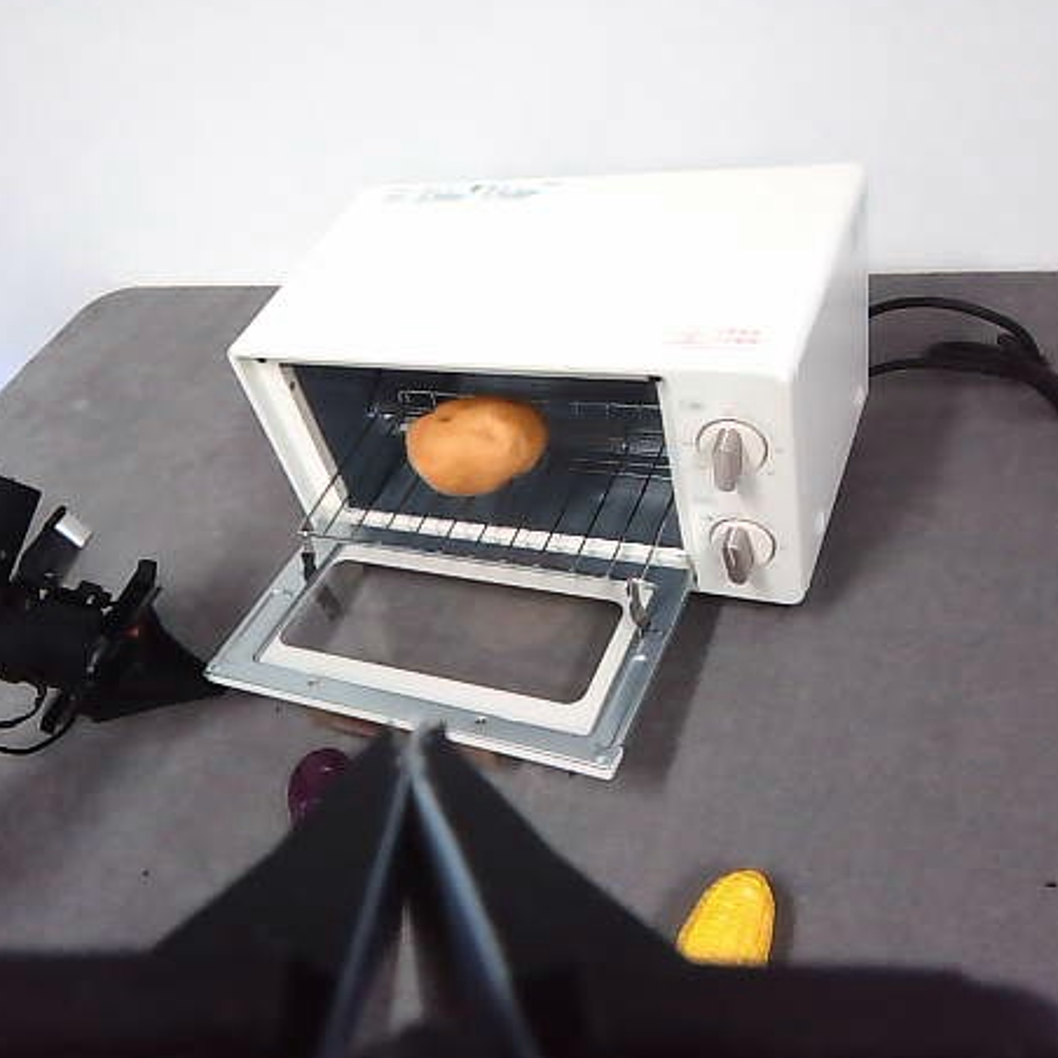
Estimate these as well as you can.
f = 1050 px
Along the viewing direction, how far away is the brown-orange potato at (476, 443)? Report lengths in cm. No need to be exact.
roughly 66cm
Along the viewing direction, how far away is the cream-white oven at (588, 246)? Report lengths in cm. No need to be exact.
roughly 65cm
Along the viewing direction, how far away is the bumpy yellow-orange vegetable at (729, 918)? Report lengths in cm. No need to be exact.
roughly 51cm
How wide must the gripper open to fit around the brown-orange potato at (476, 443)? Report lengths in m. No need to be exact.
roughly 0.06m
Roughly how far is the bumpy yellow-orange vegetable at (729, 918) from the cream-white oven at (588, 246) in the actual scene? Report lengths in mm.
roughly 391mm
